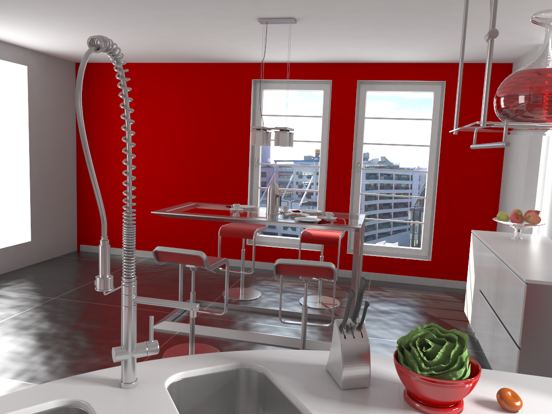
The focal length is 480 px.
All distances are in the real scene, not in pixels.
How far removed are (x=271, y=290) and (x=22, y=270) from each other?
2.97 metres

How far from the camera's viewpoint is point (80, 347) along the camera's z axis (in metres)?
3.62

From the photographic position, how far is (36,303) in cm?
455

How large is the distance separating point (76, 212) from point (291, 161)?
124 inches

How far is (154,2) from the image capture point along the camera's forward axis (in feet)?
11.7

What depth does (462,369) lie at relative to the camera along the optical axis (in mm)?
1219

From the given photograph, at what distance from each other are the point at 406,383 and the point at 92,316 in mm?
3643

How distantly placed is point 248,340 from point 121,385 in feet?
8.53

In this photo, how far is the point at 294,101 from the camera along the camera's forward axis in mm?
6000

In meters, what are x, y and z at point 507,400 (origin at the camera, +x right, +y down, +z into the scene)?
(0.62, 0.52, 1.28)

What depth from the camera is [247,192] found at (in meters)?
6.14

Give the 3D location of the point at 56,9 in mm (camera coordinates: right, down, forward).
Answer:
(-1787, -1603, 3889)

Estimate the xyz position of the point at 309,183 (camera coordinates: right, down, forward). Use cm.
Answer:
(42, -30, 607)

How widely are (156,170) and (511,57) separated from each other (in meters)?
4.43

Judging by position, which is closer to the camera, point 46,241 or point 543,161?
point 543,161

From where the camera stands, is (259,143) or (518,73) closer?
(518,73)

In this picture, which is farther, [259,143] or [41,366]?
[259,143]

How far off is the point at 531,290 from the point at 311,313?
212 cm

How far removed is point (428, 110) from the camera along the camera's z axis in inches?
223

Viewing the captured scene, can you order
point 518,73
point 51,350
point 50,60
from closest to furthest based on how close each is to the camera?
point 518,73 → point 51,350 → point 50,60

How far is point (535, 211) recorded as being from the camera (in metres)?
4.01

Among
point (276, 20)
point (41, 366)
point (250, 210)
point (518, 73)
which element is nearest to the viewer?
point (518, 73)

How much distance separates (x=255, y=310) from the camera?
14.9 feet
